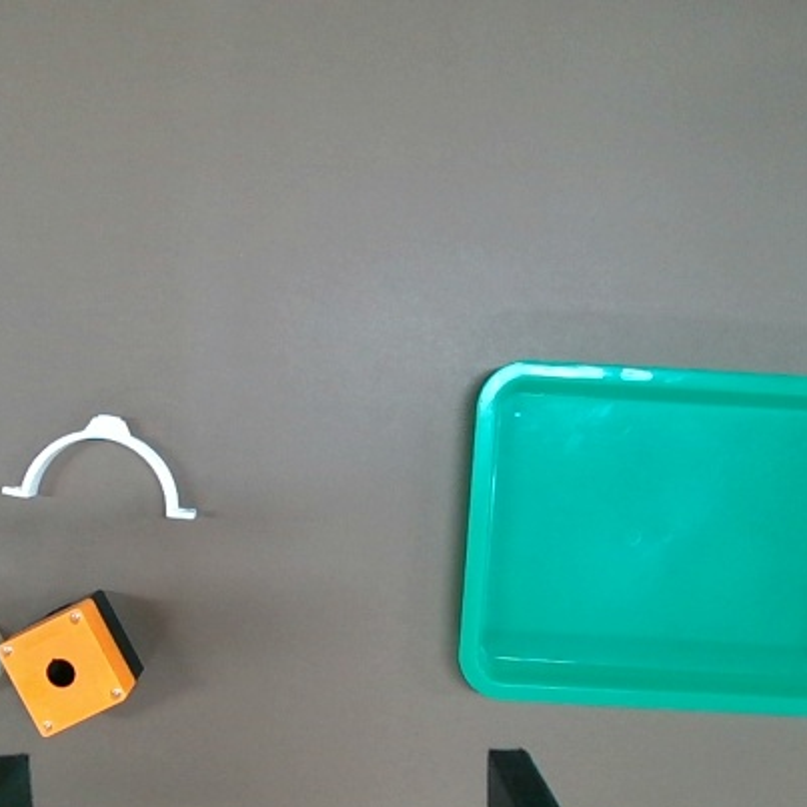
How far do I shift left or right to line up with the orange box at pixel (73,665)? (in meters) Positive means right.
-0.160
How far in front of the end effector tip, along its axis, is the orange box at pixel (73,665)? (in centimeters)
39.4
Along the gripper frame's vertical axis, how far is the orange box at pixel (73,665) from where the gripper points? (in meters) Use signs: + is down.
0.120
